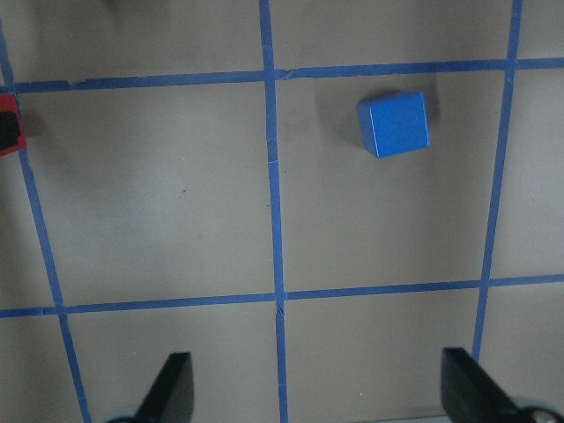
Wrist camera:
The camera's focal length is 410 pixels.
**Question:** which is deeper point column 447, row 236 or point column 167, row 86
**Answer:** point column 447, row 236

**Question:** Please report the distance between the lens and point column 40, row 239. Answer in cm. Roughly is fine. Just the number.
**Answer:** 43

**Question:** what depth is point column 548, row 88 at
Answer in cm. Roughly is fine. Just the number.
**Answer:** 41

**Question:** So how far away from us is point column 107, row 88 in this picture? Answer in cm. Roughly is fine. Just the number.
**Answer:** 39

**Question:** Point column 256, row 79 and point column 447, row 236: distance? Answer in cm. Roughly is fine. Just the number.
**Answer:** 27

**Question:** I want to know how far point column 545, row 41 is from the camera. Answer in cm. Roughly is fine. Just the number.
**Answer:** 40

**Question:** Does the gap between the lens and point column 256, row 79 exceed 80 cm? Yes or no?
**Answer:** No.

